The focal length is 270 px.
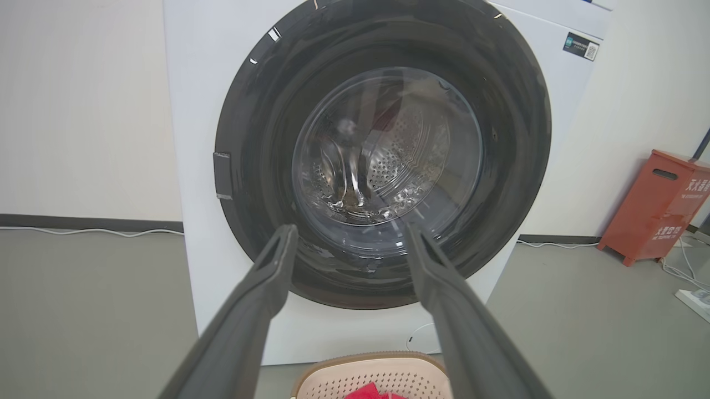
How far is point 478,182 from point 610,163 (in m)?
0.88

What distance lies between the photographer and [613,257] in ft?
3.46

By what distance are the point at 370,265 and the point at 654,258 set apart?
1389mm

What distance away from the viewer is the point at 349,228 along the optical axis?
450 mm

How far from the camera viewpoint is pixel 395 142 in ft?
1.40

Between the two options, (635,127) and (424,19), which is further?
(635,127)

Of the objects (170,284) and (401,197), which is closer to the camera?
(401,197)

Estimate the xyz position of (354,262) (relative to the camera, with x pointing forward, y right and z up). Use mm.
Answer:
(441, 3, -113)

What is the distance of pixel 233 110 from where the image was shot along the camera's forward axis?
12.75 inches

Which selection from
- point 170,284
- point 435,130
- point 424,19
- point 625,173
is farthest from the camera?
point 625,173

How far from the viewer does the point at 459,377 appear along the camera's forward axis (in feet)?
0.20

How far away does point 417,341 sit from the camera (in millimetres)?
571

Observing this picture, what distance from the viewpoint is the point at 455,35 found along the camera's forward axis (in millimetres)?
316

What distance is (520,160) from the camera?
0.40 meters

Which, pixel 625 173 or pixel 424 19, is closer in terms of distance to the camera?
pixel 424 19

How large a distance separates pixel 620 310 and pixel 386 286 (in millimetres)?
873

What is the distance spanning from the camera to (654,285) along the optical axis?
918 mm

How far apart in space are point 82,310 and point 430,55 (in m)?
0.88

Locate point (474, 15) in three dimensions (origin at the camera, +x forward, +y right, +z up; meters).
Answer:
(0.300, 0.139, 0.202)

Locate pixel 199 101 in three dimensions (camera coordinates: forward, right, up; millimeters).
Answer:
(326, -185, 112)

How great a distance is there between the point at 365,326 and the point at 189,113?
47.0 centimetres

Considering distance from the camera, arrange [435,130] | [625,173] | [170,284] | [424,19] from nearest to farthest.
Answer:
[424,19]
[435,130]
[170,284]
[625,173]

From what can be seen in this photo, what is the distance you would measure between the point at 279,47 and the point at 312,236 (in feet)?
0.86
